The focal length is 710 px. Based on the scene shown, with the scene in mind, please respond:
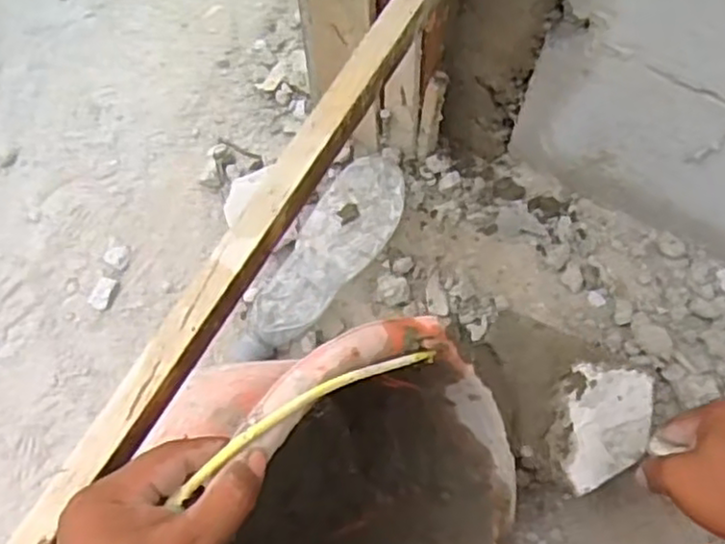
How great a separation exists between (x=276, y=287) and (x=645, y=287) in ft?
1.220

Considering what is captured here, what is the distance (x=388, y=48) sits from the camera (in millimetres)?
438

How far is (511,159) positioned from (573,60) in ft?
0.598

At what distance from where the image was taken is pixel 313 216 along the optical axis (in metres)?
0.732

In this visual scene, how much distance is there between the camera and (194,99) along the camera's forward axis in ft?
2.642

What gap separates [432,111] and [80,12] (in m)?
0.468

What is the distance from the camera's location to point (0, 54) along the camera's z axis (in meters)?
0.830

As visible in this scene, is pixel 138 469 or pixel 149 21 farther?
pixel 149 21

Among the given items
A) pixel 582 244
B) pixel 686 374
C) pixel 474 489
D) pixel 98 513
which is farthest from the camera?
pixel 582 244

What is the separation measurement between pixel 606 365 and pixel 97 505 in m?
0.389

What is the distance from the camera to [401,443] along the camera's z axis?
582 mm

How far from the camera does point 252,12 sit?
2.794 feet

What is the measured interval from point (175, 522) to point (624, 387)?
359 millimetres

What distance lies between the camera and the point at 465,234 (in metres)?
0.741

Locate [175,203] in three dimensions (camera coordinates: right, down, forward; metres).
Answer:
(-0.201, -0.074, 0.763)

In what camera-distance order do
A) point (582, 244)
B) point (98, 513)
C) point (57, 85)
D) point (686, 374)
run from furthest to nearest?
point (57, 85), point (582, 244), point (686, 374), point (98, 513)

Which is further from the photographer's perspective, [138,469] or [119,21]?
[119,21]

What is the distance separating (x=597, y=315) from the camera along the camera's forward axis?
27.59 inches

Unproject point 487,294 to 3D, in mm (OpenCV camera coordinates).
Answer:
(125, 23, 710)

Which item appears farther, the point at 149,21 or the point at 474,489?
the point at 149,21

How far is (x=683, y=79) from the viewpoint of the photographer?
21.23 inches

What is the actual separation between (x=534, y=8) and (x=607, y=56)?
70 mm

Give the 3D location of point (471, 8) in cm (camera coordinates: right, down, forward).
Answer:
(9.0, -21.8, 58.7)
